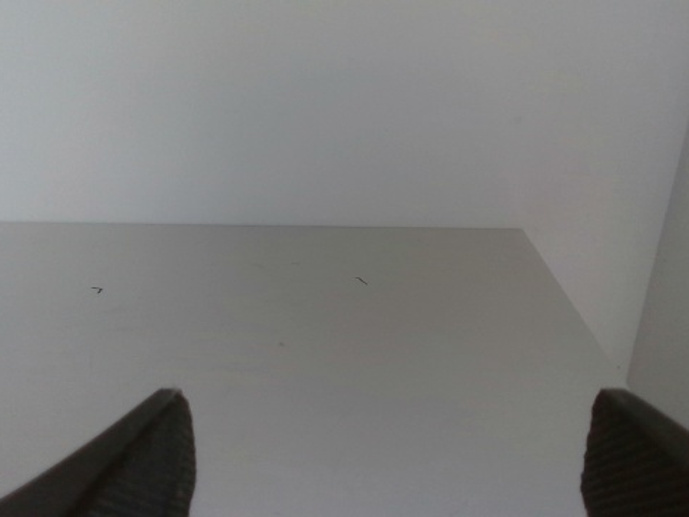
The z-distance from the camera to pixel column 247, row 147 is 61.8 centimetres.
Between pixel column 226, row 474 and pixel column 513, row 375, the greater distance from the camera belongs to pixel column 513, row 375.
Of pixel column 286, row 362 and pixel column 154, row 40, the one in front from the camera's view is pixel column 286, row 362.
The actual distance between pixel column 286, row 362 and pixel column 513, row 375 is close to 15.4 centimetres.
Pixel column 653, row 341 sits 67.6 centimetres from the camera.
Pixel column 191, row 326 sits 48.4 centimetres from the camera.
